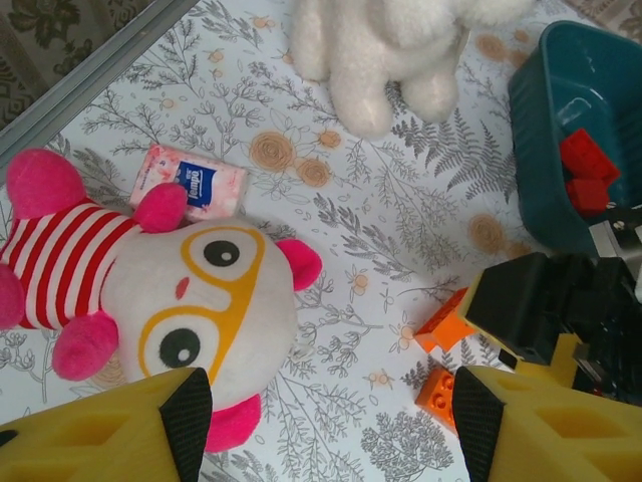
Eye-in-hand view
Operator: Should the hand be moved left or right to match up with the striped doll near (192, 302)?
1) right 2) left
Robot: 2) left
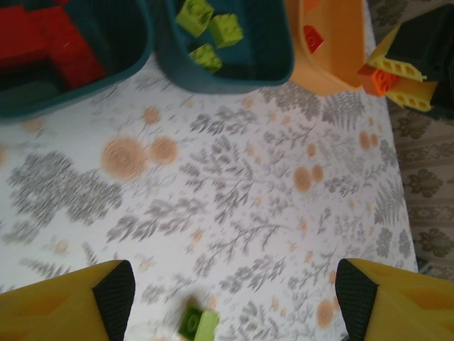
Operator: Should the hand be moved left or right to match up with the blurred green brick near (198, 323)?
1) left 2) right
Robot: 1) left
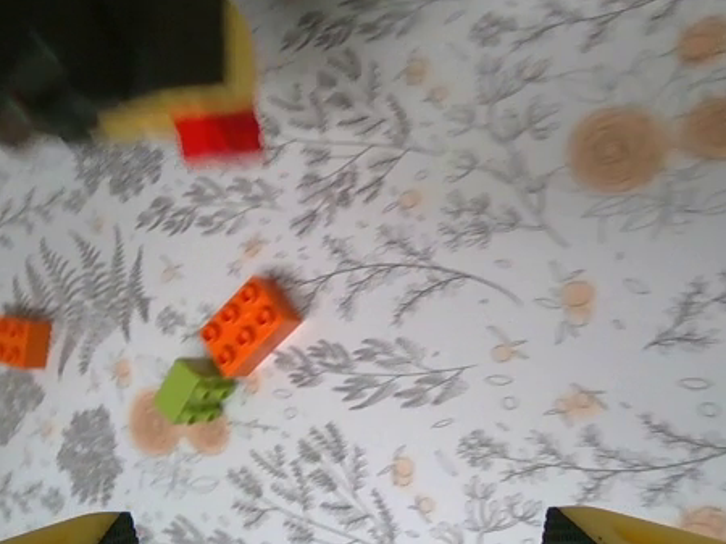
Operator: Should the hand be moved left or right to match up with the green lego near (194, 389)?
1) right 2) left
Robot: 2) left
